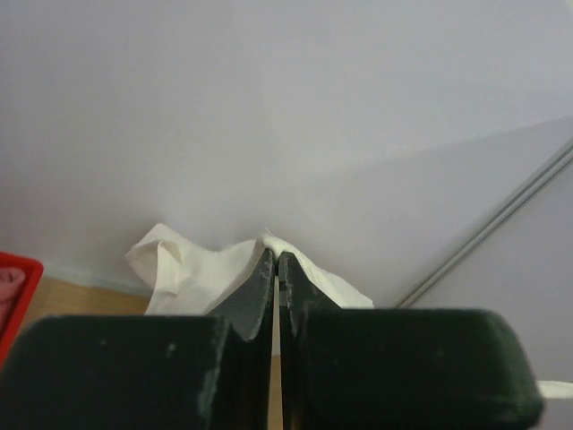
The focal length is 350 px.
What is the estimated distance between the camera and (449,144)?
2.408 feet

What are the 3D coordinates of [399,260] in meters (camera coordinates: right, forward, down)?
(0.300, 0.935, 0.115)

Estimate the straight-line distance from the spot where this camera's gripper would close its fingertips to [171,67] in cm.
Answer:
48.3

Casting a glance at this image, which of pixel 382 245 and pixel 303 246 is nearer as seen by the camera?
pixel 303 246

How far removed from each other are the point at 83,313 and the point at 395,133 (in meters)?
0.705

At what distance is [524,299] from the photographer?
0.822 metres

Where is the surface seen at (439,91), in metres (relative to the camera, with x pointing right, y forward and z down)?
(0.283, 0.651, -0.233)

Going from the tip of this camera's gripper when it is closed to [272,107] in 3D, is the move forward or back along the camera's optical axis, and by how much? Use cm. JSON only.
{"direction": "forward", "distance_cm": 45.3}

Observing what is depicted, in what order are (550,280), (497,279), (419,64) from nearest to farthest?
(419,64)
(550,280)
(497,279)

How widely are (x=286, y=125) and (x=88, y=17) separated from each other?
331 mm

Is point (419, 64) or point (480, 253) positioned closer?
point (419, 64)

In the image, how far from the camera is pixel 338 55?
0.570 m

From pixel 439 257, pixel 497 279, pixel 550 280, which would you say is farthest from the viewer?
pixel 439 257

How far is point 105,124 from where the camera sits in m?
0.559

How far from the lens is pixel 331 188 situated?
29.18 inches

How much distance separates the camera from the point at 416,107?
66.2 cm

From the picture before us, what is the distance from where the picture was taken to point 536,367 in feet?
2.488

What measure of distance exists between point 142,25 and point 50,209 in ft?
1.201

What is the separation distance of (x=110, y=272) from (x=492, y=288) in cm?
91.5

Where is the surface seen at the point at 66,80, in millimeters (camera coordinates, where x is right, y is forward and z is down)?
(-323, 508, -200)

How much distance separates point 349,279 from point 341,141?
1.343 ft

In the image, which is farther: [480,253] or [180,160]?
[480,253]

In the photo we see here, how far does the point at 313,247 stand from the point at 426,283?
0.400 metres

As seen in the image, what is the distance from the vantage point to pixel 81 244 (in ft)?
2.247

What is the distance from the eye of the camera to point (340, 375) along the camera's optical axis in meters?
0.031

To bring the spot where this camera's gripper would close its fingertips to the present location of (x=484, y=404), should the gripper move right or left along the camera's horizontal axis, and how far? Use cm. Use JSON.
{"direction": "right", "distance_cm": 2.0}

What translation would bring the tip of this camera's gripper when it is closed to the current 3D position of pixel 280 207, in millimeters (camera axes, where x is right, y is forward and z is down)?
(-10, 593, -38)
